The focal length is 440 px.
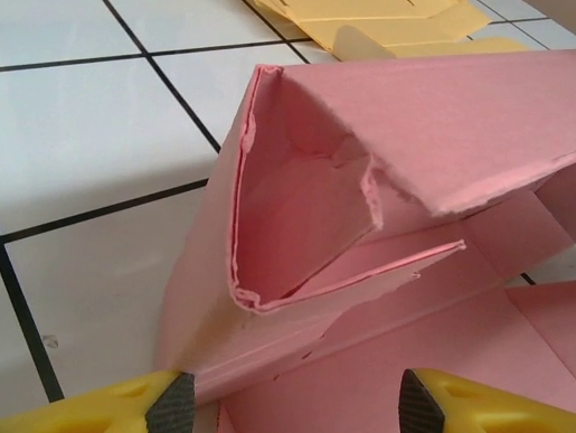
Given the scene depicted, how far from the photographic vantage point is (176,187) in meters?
0.192

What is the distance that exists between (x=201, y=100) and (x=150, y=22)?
0.078 meters

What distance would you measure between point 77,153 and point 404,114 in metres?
0.159

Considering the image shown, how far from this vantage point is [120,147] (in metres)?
0.199

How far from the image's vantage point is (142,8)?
28.3 cm

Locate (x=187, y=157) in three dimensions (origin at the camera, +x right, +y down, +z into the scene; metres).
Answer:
(-0.047, -0.027, 0.206)

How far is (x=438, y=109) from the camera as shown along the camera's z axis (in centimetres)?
7.9

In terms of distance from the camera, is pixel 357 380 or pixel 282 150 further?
pixel 357 380

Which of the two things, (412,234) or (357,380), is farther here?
(412,234)

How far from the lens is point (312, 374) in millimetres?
151

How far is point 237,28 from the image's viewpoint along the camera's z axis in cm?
29.8

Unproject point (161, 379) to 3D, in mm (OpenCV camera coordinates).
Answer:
(-24, 31, 83)

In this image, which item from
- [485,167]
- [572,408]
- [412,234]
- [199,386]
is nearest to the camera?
[485,167]

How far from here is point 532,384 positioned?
0.558ft

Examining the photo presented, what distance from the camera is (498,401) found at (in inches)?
2.88

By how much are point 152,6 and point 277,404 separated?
259 millimetres

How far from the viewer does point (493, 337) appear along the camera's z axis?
7.10 inches

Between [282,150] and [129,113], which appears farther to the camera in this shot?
[129,113]

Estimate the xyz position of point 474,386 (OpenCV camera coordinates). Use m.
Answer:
(0.034, 0.031, 0.079)

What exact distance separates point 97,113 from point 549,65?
0.184 meters

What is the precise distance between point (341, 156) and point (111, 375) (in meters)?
0.108

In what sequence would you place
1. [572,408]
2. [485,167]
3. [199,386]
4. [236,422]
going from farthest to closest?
[572,408]
[236,422]
[199,386]
[485,167]

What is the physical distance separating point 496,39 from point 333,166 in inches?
15.28
